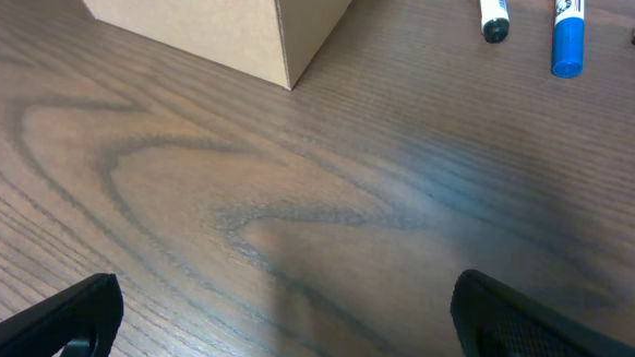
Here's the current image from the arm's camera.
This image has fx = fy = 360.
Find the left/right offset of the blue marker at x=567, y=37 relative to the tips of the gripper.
177mm to the right
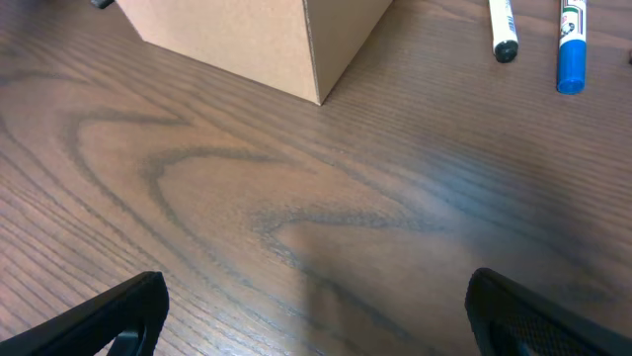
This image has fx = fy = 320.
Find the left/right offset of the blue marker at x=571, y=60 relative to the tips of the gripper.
176mm to the right
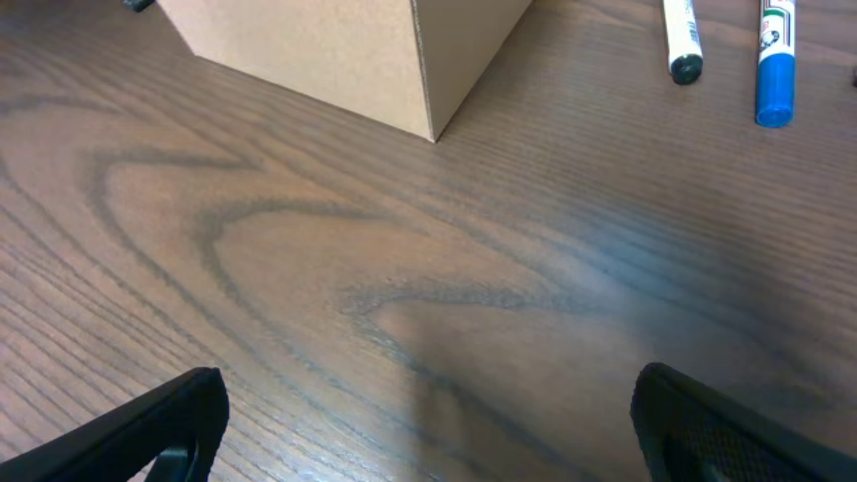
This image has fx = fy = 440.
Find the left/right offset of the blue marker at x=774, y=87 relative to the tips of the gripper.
175mm to the right
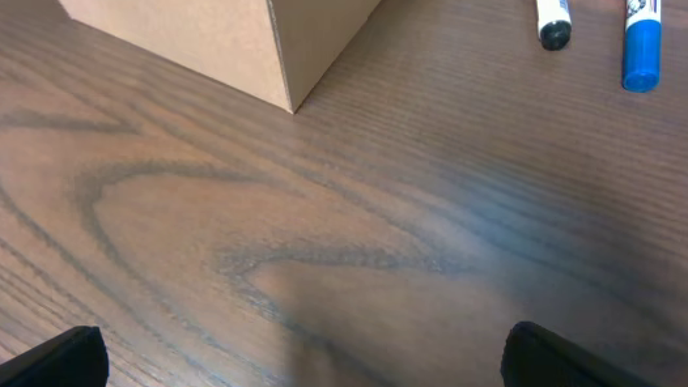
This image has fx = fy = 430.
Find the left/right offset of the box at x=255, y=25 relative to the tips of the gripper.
20mm to the left
